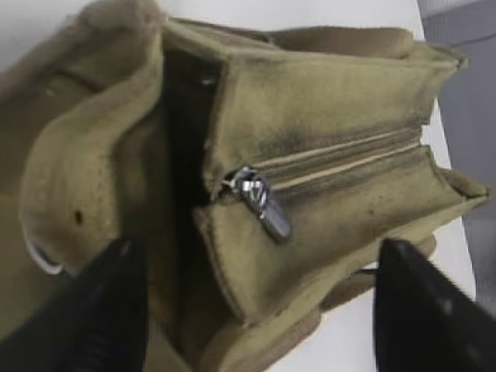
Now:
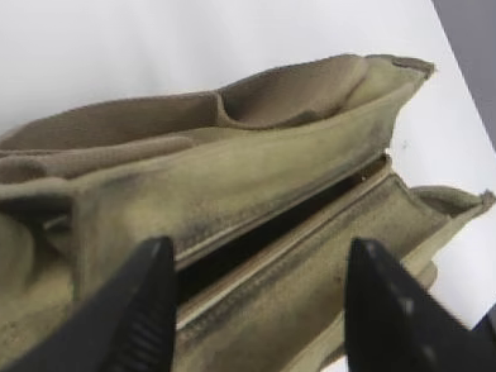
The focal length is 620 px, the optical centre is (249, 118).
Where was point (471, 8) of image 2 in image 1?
[454, 70]
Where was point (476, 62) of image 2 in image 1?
[448, 123]
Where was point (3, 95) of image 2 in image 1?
[50, 9]
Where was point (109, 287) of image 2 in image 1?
on the gripper
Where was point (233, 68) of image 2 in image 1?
hidden
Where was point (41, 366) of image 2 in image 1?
on the gripper
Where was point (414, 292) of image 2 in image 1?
on the gripper
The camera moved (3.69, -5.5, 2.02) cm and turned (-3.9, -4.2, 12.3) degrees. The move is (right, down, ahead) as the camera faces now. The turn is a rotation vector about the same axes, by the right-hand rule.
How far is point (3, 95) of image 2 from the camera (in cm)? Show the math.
Same point in image 1: (50, 9)
Lens distortion: small
Without the rotation = (50, 9) rotated by (3.9, 4.2, -12.3) degrees = (74, 8)
Shift in y = 8 - 95 = -87 px
Pixels from centre = 8 - 118 = -110 px
Depth = (focal length * move down - pixels from centre * move ahead) / shift = (620 * (-5.5) - (-110) * 2.02) / (-87) = (-3410 - (-222.2)) / (-87) = -3187.8 / (-87) = 36.6 cm
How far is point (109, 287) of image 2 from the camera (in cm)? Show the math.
Same point in image 1: it moves with the camera, so can't triangulate
Estimated depth ~ 9.6 cm
